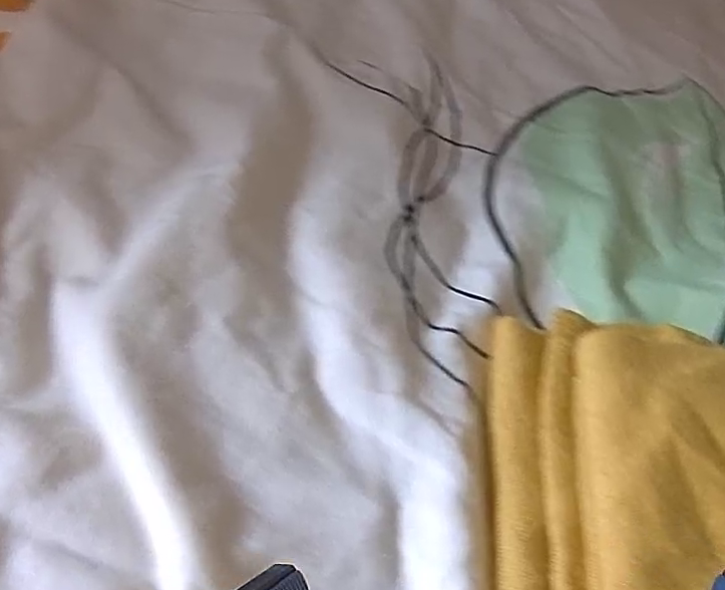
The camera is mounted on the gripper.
Prompt: Depth estimate for the surface at (679,170), please.
Response: 0.380 m

Prompt: Depth estimate for the white bedsheet at pixel (119,261), please.
Response: 0.252 m

Prompt: Depth estimate for the surface at (319,357), please.
Response: 0.246 m

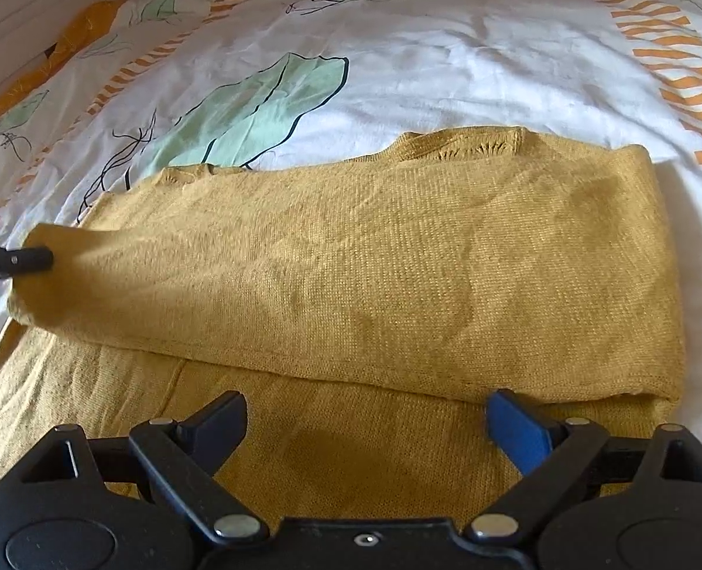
Prompt: Depth estimate for the mustard-yellow knit garment at pixel (391,265), please.
Response: 0.187 m

Prompt: Depth estimate for the surface at (269,182), please.
Response: 0.268 m

Prompt: Depth estimate for the surface at (693,293), please.
Response: 0.140 m

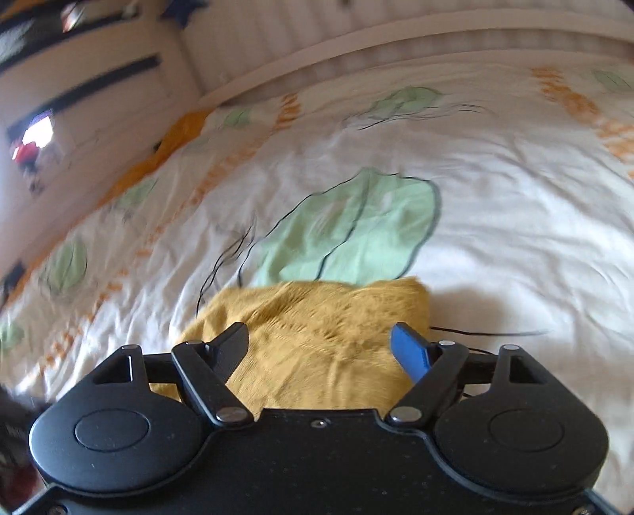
Prompt: Depth estimate for the surface at (471,306), please.
Response: 0.183 m

Prompt: Depth estimate for the garment at pixel (317,333), please.
Response: 0.186 m

Prompt: Depth estimate for the surface at (105,138), please.
Response: 0.789 m

